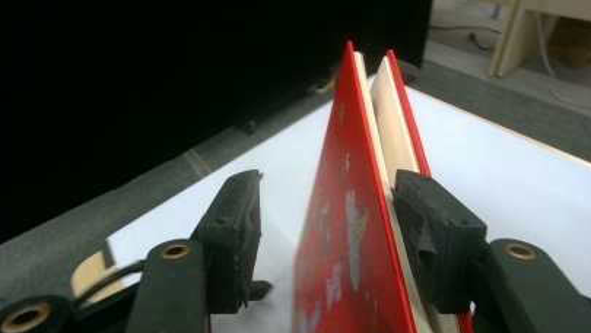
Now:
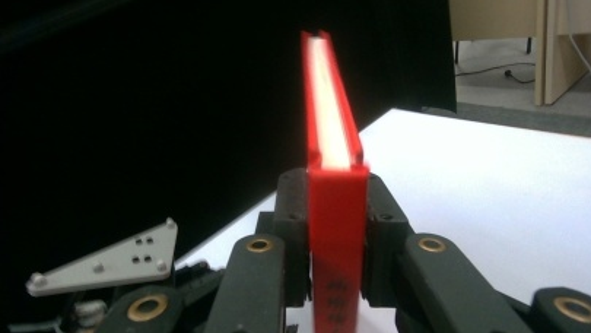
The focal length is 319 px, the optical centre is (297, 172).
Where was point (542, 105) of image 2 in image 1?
[494, 77]
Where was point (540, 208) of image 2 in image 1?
[501, 212]
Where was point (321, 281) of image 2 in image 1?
moved
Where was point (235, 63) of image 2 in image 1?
out of view
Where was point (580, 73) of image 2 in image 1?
[532, 50]
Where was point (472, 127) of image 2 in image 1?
[452, 115]
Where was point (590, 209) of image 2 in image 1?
[539, 219]
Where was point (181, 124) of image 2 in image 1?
[131, 38]
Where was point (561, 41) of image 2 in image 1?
[526, 17]
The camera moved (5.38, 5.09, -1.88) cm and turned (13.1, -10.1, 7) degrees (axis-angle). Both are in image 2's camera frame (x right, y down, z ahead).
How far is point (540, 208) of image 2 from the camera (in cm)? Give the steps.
In image 1: (501, 212)
Lens distortion: small
Without the rotation = (501, 212) rotated by (-13.1, 10.1, -7) degrees = (615, 267)
Parallax in x = 615 − 540 = 75 px
Pixels from centre = 615 − 297 = 318 px
Depth = (focal length × move right − pixels from centre × move ahead) ÷ parallax = (319 × 5.38 − 318 × (-1.88)) ÷ 75 = (1716.22 − (-597.84)) ÷ 75 = 2314.06 ÷ 75 = 30.9 cm
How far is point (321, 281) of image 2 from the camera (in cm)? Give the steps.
In image 1: it moved, so can't triangulate
Estimated depth ≈ 8.1 cm
